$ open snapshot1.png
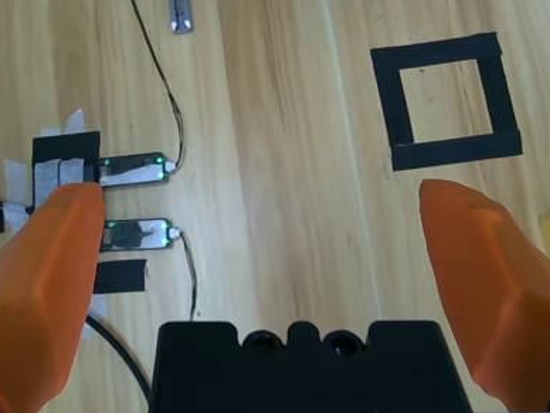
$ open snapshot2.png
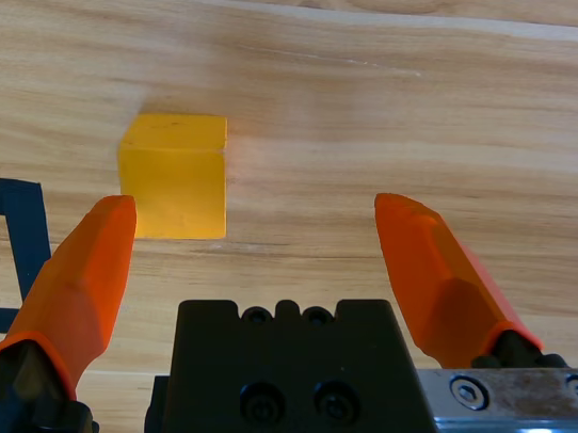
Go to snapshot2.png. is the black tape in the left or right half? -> Left
